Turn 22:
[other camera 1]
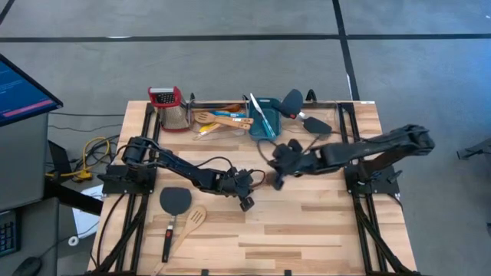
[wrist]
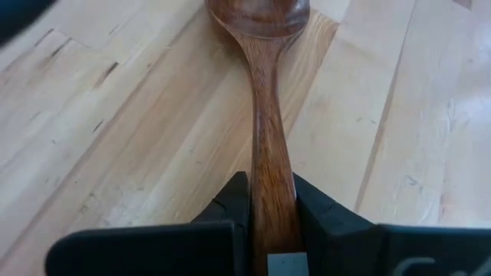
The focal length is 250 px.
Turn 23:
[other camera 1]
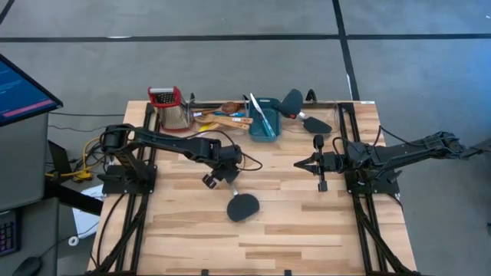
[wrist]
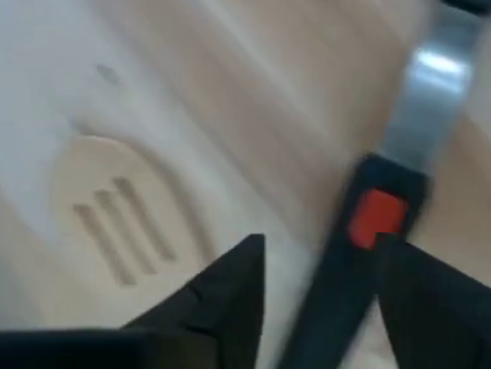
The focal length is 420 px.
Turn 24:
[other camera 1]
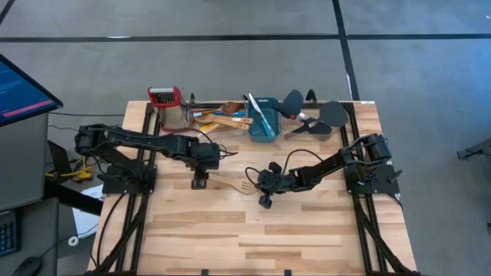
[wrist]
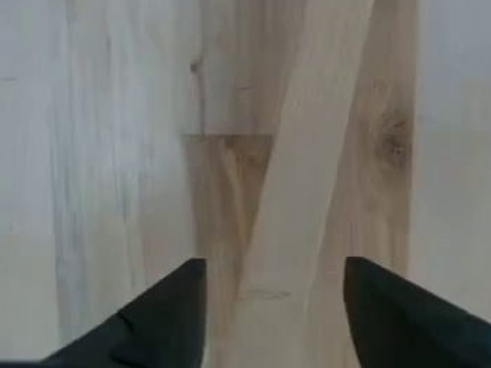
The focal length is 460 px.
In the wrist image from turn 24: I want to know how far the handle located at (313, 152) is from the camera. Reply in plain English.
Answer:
About 16.6 cm from the camera.
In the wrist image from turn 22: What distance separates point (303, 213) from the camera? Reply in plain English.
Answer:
7.4 cm from the camera.
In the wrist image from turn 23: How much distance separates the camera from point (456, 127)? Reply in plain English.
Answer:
14.2 cm or so.
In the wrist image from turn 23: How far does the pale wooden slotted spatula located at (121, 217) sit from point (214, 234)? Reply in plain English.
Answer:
4.5 cm
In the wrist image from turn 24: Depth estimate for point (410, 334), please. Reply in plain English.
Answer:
Point (410, 334) sits about 7.3 cm away.
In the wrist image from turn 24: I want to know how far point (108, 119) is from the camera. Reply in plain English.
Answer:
Roughly 16.4 cm from the viewpoint.
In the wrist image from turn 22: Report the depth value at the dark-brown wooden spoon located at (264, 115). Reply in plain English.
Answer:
That's 10.2 cm.
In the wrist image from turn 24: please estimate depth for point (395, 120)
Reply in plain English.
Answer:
Roughly 16.7 cm from the viewpoint.
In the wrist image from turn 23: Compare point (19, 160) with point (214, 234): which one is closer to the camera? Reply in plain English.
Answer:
Point (214, 234) sits closer.
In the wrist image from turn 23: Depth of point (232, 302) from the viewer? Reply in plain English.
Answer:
Its depth is about 6.9 cm.
